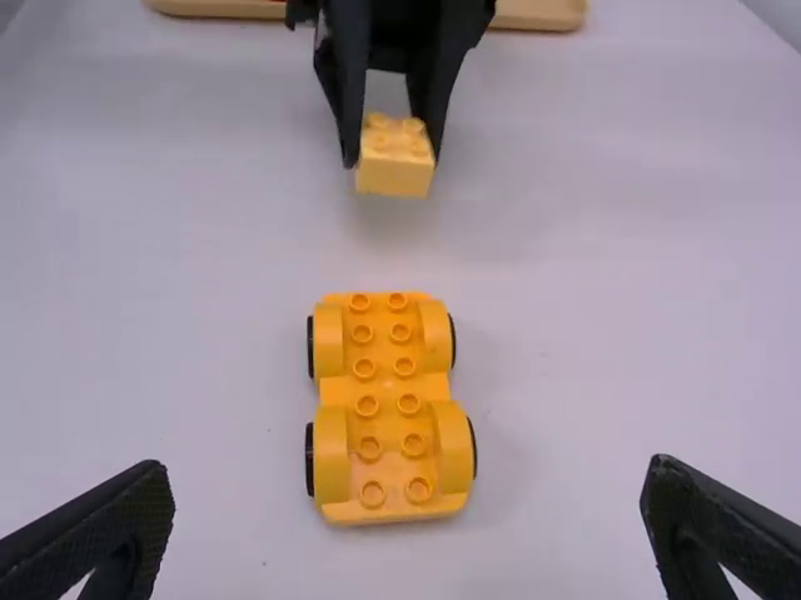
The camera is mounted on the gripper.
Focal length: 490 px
remaining fingertip advance to the held block - 5.7 inches
Aim at the held block image vertical direction - up
